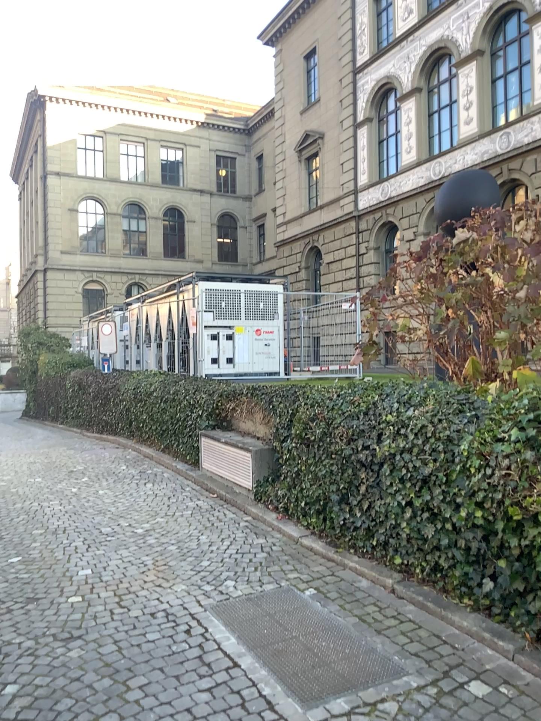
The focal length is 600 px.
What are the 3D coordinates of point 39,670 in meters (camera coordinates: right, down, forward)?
(-1.21, 1.67, 3.15)

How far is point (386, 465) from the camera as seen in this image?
4.45 metres

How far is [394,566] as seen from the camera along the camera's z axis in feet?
14.0

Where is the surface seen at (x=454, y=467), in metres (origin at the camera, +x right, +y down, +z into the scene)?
(1.16, 0.72, 3.76)

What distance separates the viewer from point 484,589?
11.6ft

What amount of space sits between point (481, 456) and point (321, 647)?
1433 millimetres

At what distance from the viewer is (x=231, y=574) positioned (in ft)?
14.4

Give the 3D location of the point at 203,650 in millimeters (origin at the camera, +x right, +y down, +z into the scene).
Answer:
(-370, 1659, 3326)

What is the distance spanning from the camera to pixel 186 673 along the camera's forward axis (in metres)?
3.11

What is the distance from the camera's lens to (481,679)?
9.71ft

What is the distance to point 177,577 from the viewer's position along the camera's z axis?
14.3ft

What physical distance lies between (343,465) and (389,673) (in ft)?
6.64

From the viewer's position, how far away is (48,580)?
4367mm

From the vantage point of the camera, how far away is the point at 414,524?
13.4ft
